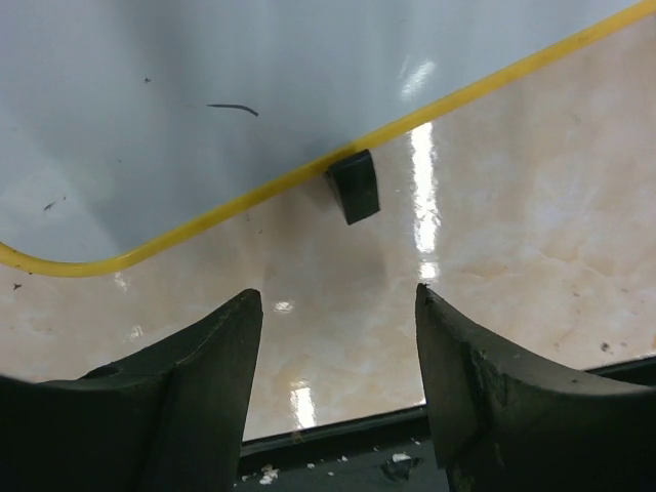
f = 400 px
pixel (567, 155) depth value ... 17 centimetres
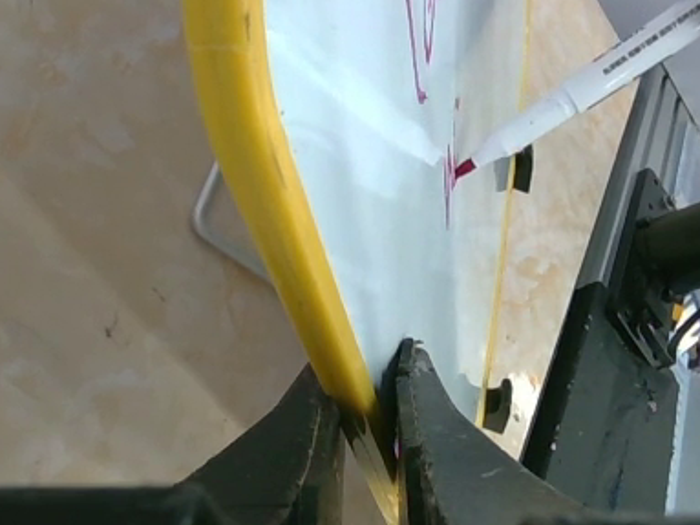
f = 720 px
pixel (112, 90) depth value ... 26 centimetres
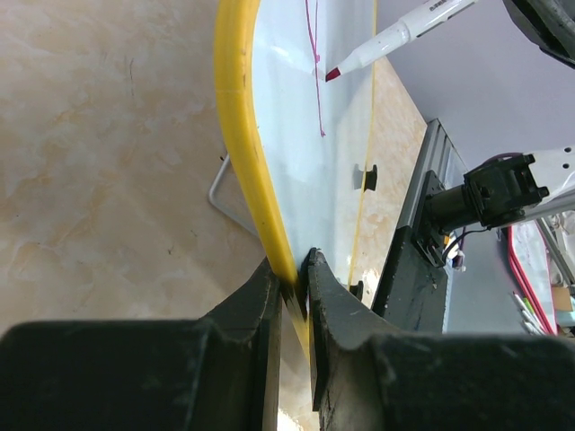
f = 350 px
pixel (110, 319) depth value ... 20 centimetres
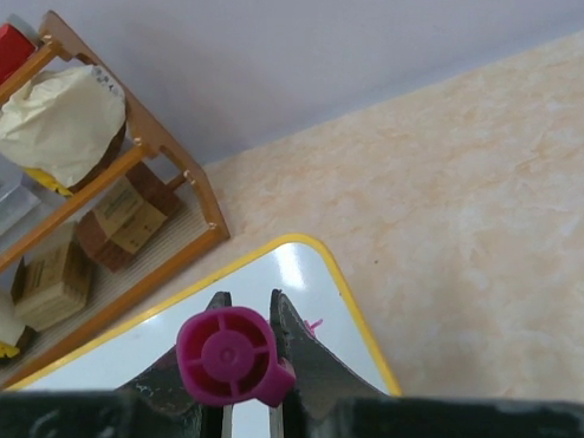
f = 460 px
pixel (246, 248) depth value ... 58 centimetres
